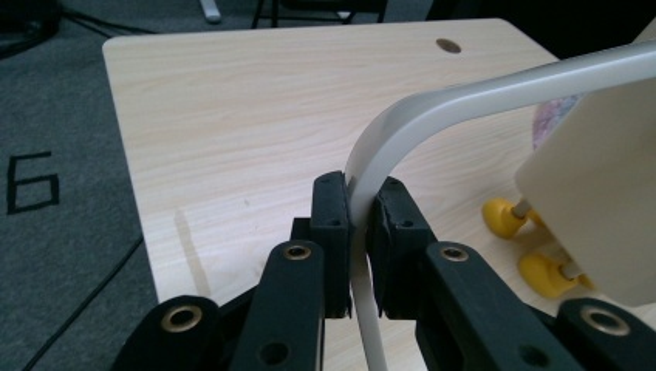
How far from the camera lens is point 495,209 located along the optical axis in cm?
36.4

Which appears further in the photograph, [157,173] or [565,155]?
[157,173]

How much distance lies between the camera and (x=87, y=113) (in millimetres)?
1145

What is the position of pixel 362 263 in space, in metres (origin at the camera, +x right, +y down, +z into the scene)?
(0.010, 0.023, 0.099)

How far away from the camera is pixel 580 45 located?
1250 millimetres

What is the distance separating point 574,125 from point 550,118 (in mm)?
315

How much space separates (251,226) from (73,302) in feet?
2.505

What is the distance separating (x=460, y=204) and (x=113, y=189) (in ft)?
3.280

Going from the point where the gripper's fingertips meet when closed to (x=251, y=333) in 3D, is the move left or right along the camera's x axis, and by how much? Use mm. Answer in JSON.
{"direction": "left", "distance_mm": 21}

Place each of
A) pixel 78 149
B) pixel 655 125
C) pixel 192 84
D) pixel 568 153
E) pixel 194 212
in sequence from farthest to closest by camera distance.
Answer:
pixel 78 149, pixel 192 84, pixel 194 212, pixel 568 153, pixel 655 125

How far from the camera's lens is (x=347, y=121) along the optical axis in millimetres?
428

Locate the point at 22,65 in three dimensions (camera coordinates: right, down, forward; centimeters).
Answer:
(-110.3, -43.4, 120.6)

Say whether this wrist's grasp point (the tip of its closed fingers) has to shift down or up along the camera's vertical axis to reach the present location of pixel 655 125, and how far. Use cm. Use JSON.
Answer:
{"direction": "up", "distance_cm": 4.5}

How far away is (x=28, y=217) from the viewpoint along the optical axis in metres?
0.893

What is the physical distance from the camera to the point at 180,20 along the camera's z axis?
1600 millimetres

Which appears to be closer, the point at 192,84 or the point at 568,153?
the point at 568,153

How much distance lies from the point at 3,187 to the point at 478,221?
1.204 m

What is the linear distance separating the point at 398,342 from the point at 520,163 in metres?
0.313

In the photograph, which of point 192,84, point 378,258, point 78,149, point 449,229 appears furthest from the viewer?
point 78,149

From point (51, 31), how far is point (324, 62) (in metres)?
1.429

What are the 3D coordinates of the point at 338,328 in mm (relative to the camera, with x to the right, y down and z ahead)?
(8, 115, 270)

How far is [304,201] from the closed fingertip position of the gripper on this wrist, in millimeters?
227

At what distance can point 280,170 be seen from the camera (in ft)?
1.168

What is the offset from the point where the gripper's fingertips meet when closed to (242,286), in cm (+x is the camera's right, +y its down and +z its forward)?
(-8.0, 7.5, 16.1)

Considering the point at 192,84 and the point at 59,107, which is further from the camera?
the point at 59,107

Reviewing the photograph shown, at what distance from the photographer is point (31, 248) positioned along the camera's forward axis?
84.9 centimetres

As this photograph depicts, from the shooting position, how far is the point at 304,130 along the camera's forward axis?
0.400 m
